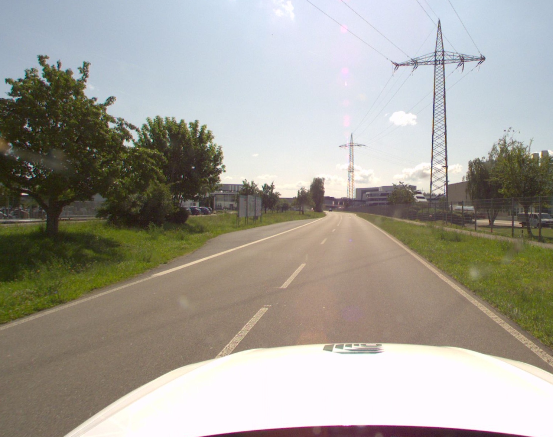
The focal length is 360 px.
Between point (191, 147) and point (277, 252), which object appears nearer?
point (277, 252)

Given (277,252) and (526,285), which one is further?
(277,252)

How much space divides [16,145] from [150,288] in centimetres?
982

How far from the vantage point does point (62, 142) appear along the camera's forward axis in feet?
42.7

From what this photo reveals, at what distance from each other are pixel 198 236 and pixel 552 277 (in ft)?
54.7

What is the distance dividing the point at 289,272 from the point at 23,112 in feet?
30.2

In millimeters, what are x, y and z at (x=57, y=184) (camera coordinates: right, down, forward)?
(-6483, -1057, 12591)

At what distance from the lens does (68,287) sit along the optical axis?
26.1 feet

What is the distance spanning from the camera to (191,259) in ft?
39.4

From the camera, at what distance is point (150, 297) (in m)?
6.94

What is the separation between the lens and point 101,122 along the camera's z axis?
1367cm

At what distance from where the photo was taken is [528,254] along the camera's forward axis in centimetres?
973

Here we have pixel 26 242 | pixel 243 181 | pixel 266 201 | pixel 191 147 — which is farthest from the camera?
pixel 266 201

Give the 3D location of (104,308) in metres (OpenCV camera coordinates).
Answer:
(-2.57, 1.38, 6.32)

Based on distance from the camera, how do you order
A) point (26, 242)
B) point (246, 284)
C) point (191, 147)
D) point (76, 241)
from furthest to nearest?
point (191, 147), point (76, 241), point (26, 242), point (246, 284)

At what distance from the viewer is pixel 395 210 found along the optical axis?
5556 cm

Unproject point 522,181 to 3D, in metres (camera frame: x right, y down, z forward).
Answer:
(13.78, -2.01, 17.86)

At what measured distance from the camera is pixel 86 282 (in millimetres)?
8590

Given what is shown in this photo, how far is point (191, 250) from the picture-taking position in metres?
14.7

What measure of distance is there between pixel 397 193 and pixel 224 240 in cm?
4582

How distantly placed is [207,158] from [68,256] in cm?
1419

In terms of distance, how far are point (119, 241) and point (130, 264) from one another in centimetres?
498

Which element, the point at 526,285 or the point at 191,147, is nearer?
the point at 526,285
